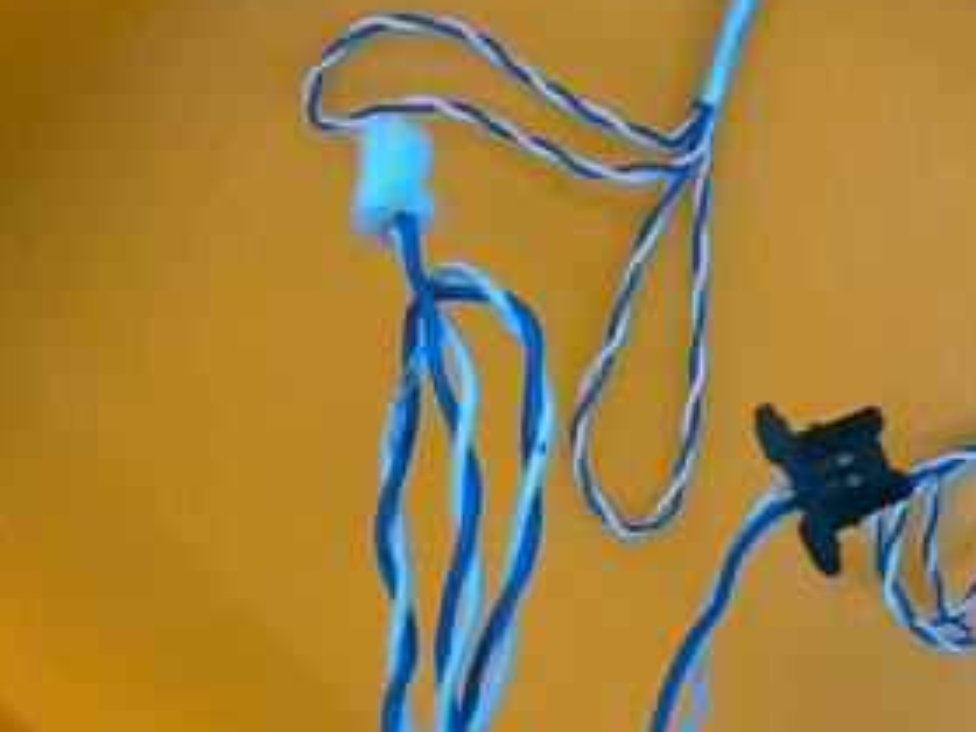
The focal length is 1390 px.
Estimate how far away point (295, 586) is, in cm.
24.8
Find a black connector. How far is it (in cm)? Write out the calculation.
Position in the image: (820, 453)
Edge pixels: (792, 494), (885, 454)
Apparent size = sqrt((885 - 792)^2 + (494 - 454)^2) = 101 px
Actual size ≈ 1.7 cm
Distance = focal length * actual size / apparent size = 1390 * 1.7 / 101 = 23.4 cm
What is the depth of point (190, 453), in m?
0.243
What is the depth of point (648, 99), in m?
0.222
